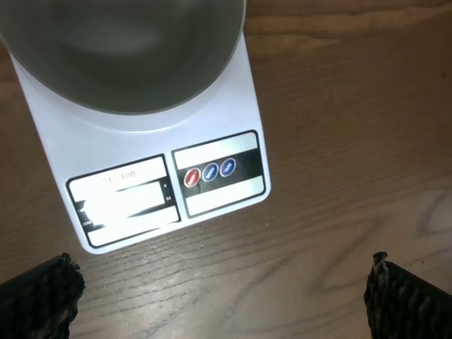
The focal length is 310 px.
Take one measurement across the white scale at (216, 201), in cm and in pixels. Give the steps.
Physical size ≈ 15.0 cm
Opposite edges: (47, 158), (259, 116)
Size in the image = √((259 - 47)² + (158 - 116)²) = 216 px
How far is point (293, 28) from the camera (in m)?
0.258
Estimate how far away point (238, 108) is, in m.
0.230
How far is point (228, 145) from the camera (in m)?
0.234
